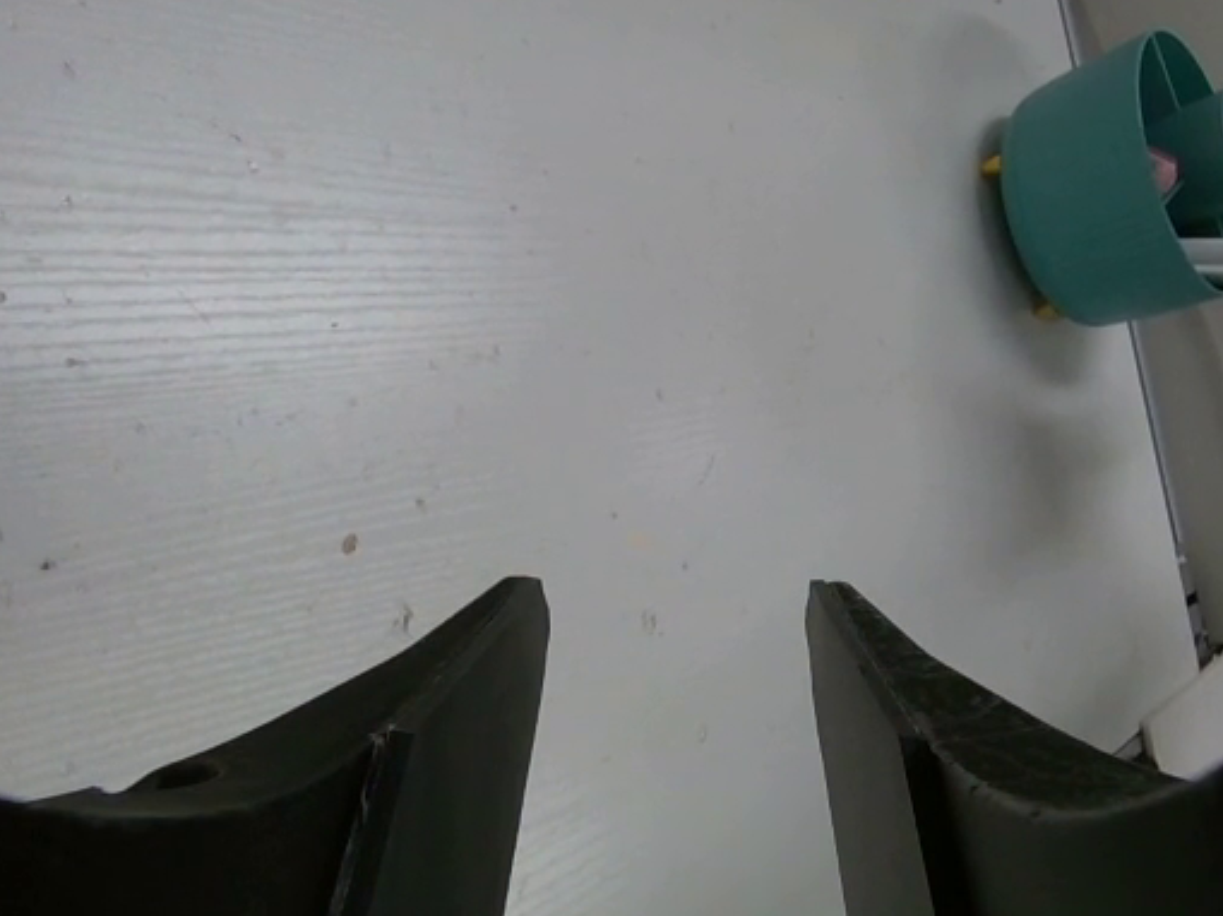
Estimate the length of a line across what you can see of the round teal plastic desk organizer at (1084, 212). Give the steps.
Real size ~ 13.5 cm
Opposite edges: (1096, 61), (1159, 311)
Size in the image = sqrt((1159 - 1096)**2 + (311 - 61)**2) = 258 px
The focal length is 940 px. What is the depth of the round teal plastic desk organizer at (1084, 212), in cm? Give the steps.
Depth = focal length * real size / size in the image = 940 * 13.5 / 258 = 49.2 cm
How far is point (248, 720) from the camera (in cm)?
23.6
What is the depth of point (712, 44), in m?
0.392
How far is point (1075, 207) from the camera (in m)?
0.488
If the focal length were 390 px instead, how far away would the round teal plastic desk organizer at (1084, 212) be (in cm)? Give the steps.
Depth = focal length * real size / size in the image = 390 * 13.5 / 258 = 20.4 cm
